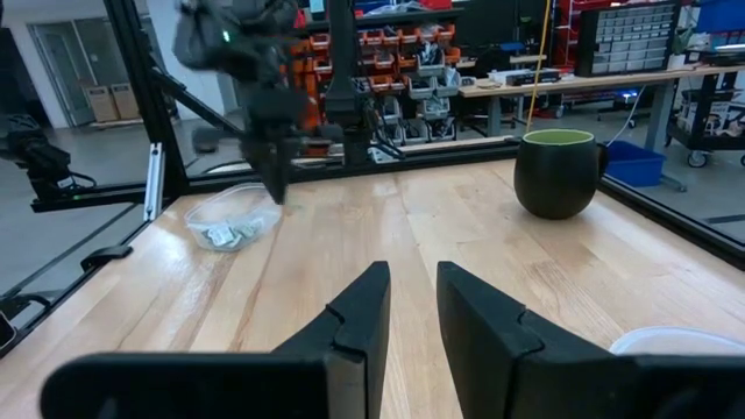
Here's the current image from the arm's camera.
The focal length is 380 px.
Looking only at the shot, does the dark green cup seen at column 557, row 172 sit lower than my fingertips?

No.

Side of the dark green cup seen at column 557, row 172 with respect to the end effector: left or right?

Right.

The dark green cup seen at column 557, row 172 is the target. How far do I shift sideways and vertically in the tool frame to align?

213 mm to the right; 61 mm down.

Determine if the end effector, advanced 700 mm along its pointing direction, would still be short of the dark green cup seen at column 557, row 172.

No.

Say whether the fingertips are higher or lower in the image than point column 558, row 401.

Higher.

